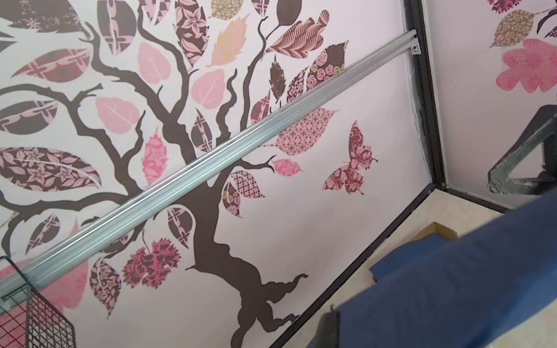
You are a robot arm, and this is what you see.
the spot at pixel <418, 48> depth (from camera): 78.2 cm.
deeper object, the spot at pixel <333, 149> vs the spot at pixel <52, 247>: The spot at pixel <333, 149>.
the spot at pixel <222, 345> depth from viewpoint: 73.7 cm.
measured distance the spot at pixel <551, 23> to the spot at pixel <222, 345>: 88.1 cm.
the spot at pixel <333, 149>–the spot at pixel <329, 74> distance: 17.1 cm.
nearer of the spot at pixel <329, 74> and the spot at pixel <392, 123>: The spot at pixel <329, 74>.
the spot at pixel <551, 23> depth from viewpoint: 53.2 cm.
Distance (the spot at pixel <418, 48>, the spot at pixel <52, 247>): 80.7 cm.
